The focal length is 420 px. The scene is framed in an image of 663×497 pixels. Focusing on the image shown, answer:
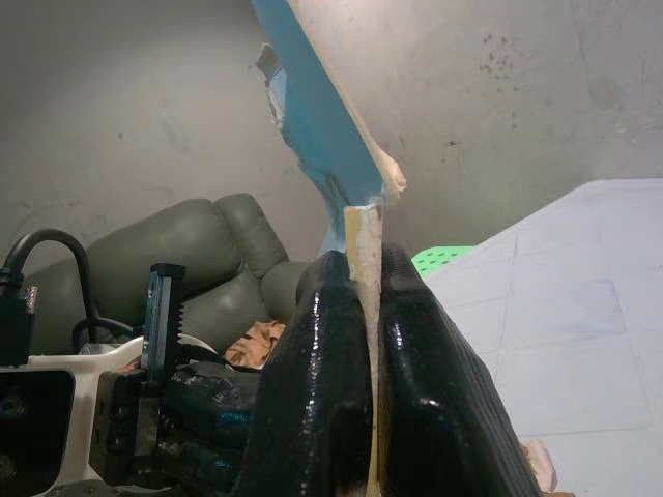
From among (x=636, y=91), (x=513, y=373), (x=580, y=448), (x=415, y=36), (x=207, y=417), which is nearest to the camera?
(x=207, y=417)

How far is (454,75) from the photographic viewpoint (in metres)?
0.934

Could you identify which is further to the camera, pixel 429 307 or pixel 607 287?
pixel 607 287

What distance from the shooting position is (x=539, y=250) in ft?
1.987

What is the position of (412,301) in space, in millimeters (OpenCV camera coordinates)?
(14, 9, 69)

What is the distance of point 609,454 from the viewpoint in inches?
11.15

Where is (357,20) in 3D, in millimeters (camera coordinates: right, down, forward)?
(91, -623, 1148)

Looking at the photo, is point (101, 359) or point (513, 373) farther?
point (513, 373)

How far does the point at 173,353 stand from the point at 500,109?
903 mm

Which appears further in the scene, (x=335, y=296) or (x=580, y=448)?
(x=580, y=448)

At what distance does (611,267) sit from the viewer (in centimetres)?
48.7

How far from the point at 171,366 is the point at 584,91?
869mm

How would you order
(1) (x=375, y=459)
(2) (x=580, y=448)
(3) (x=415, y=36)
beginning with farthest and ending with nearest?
(3) (x=415, y=36)
(2) (x=580, y=448)
(1) (x=375, y=459)

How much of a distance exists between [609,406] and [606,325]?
109mm

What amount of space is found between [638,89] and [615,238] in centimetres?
30.3

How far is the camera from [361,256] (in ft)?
0.249

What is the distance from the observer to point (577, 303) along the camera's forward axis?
1.469 feet

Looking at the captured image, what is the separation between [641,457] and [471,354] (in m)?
0.304

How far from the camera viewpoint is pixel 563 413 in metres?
0.328

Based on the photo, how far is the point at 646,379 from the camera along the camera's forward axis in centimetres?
32.5

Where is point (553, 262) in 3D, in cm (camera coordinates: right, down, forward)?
(30.5, 2.3, 55.2)

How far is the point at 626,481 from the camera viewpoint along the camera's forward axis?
263 millimetres

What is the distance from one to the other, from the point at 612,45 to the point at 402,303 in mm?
832
